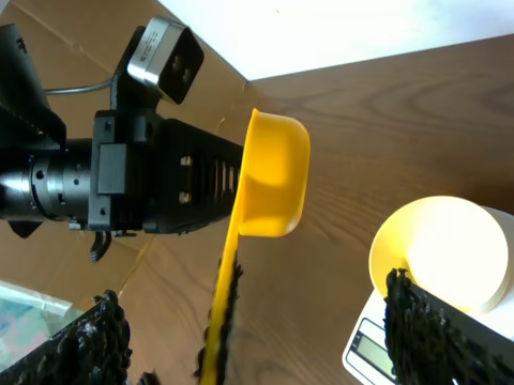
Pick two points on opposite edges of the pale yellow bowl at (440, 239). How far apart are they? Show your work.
True span ≈ 11.4 cm
Opposite edges: (375, 238), (506, 263)
Apparent span = √((506 - 375)² + (263 - 238)²) = 133 px
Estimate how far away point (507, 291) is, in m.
0.29
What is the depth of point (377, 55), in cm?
63.5
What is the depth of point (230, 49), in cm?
93.2
